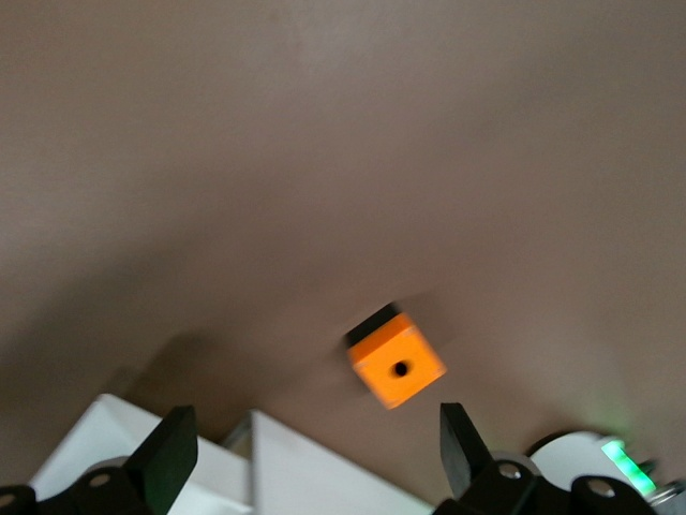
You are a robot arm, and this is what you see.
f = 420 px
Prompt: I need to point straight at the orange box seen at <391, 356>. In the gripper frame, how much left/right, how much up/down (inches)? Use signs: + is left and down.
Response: (-2.4, 2.9)

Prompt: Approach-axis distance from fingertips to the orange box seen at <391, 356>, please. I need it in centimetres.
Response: 26.5

